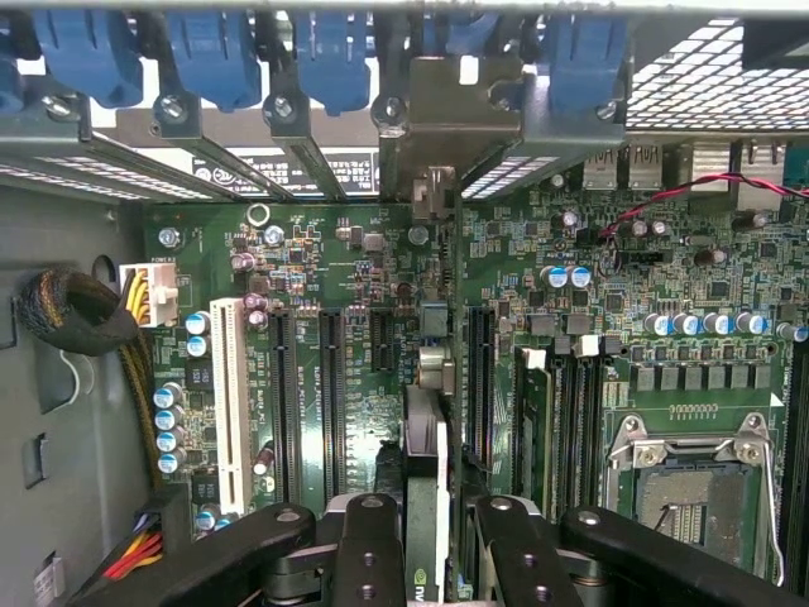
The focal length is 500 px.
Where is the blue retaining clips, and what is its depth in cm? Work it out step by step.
Pixel: (335, 57)
Edges: (297, 65), (364, 61)
Span in the image = sqrt((364 - 297)^2 + (65 - 61)^2) = 67 px
Real span: about 1.1 cm
Depth = focal length * real span / span in the image = 500 * 1.1 / 67 = 8.2 cm
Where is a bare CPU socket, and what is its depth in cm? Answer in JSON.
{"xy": [689, 486], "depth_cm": 21.9}
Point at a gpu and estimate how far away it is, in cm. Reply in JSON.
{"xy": [426, 495], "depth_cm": 12.5}
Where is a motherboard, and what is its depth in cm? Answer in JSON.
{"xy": [343, 253], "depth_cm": 20.3}
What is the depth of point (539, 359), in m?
0.191
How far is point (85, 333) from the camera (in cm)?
14.5
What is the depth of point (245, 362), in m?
0.204
